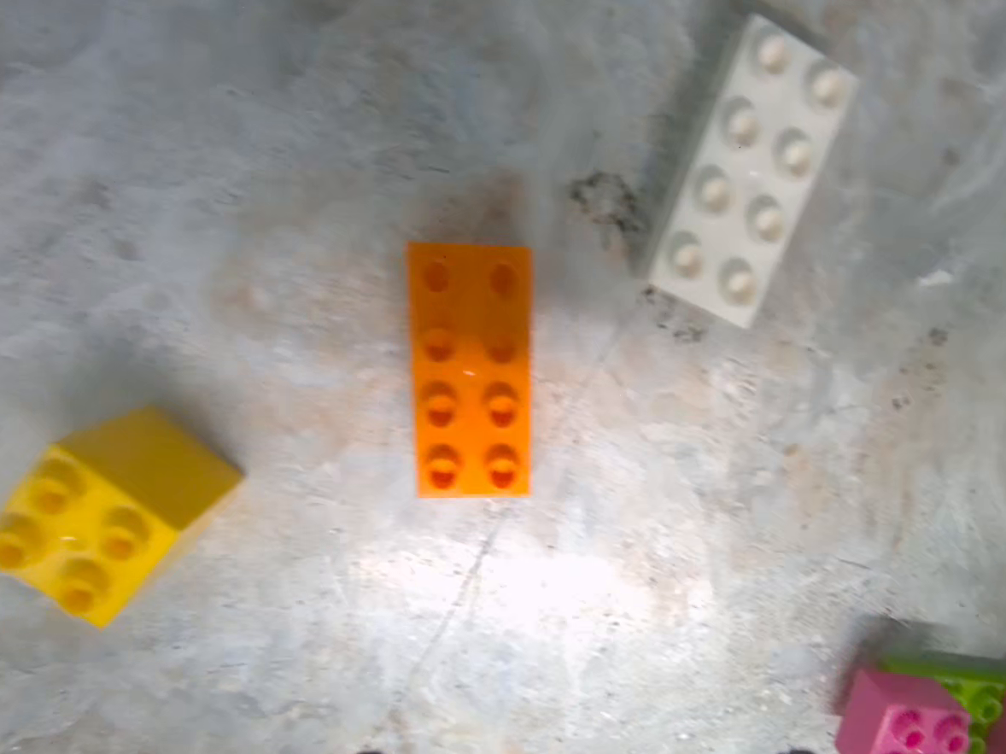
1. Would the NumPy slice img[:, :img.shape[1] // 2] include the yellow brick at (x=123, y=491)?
yes
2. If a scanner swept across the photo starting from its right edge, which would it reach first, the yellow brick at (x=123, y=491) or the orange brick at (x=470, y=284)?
the orange brick
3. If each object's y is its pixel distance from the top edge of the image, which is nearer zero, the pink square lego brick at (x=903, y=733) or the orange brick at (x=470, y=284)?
the orange brick
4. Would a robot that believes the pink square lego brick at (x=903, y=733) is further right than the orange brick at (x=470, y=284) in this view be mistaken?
no
